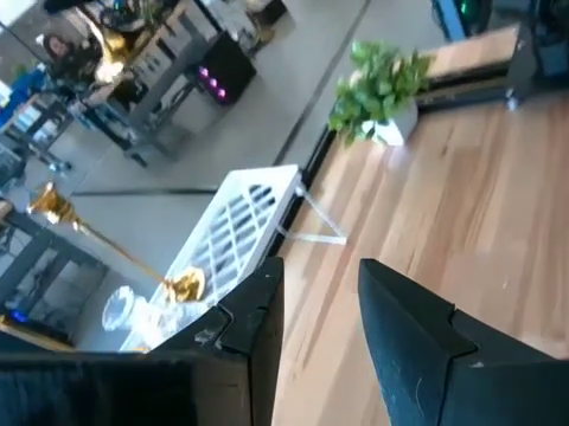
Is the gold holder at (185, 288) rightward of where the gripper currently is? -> no
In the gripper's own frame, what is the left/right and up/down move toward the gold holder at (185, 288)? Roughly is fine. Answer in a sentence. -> Move the gripper 13 centimeters to the left and 18 centimeters down.
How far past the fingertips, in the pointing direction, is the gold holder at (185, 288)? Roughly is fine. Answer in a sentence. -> Only counting the approach direction, the gold holder at (185, 288) is forward of the fingertip plane by 30 centimeters.
